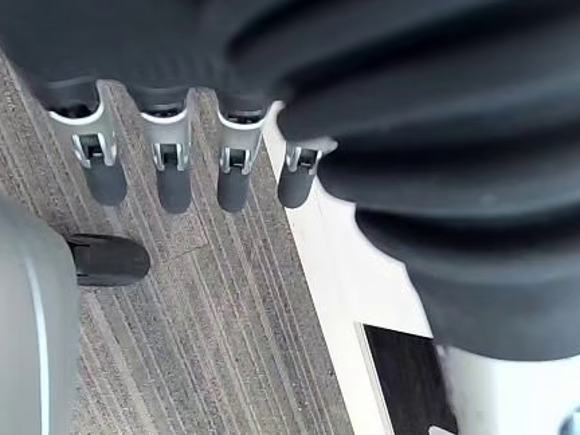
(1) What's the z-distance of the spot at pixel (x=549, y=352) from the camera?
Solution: 7.2 cm
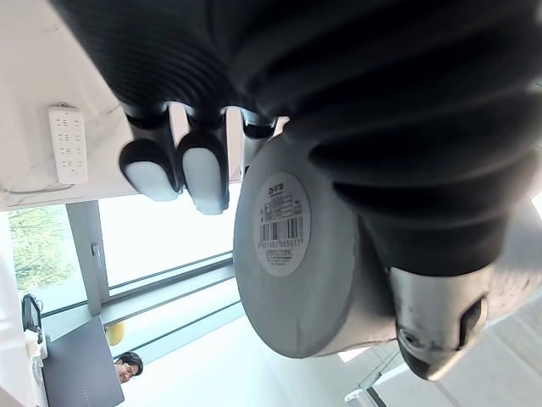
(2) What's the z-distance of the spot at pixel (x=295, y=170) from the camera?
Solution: 9.6 cm
